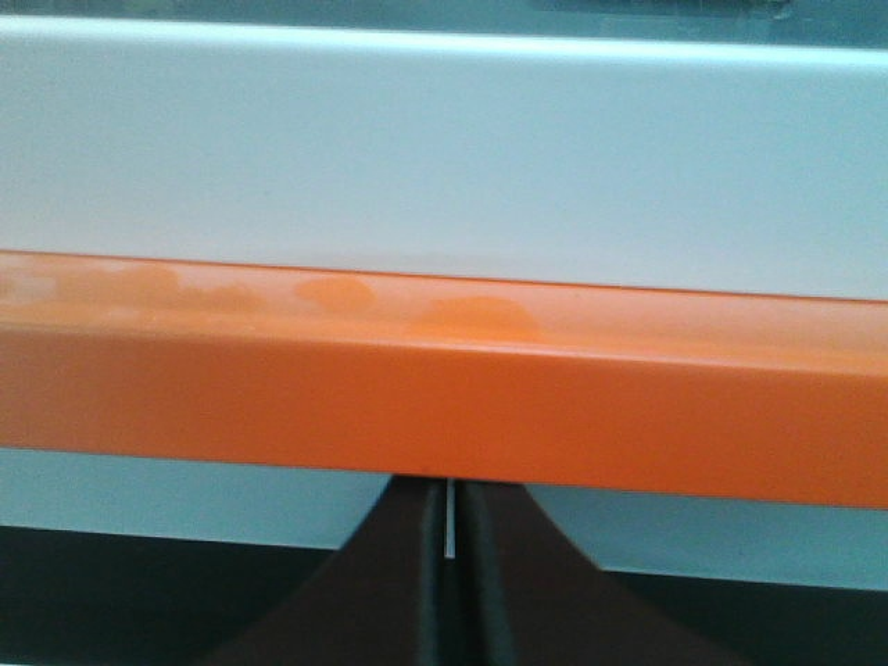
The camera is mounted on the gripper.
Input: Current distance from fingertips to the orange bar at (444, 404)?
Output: approx. 3.0 cm
